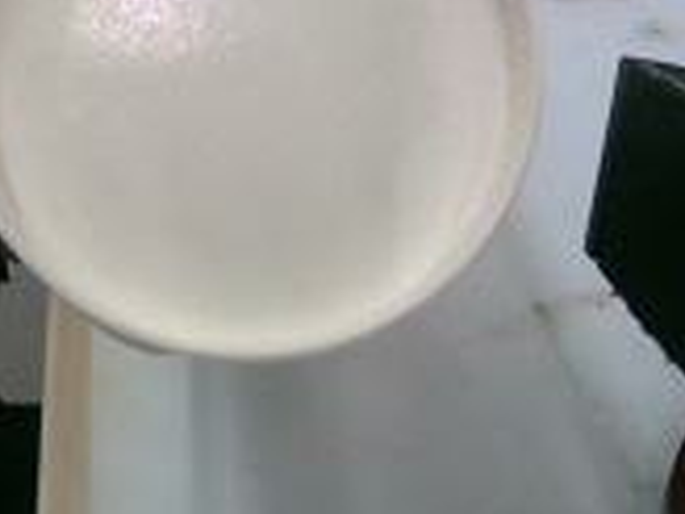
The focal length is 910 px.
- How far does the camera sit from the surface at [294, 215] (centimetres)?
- 9.0 centimetres
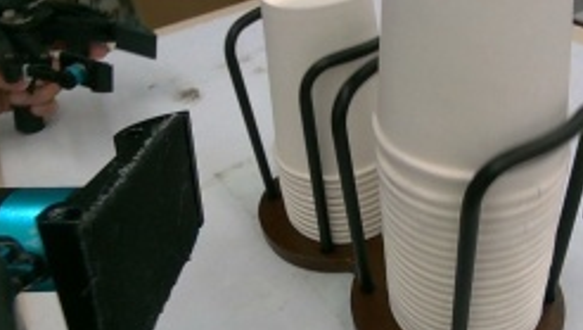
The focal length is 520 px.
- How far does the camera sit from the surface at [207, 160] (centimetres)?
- 41.7 centimetres
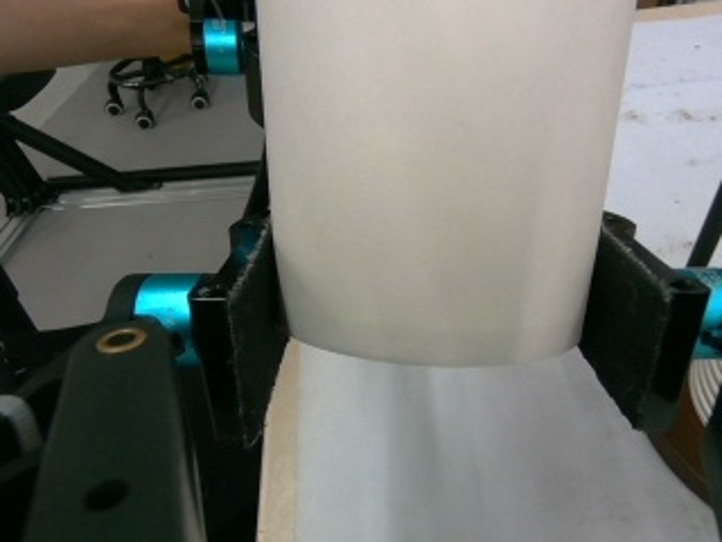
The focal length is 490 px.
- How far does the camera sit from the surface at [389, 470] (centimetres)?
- 18.8 centimetres
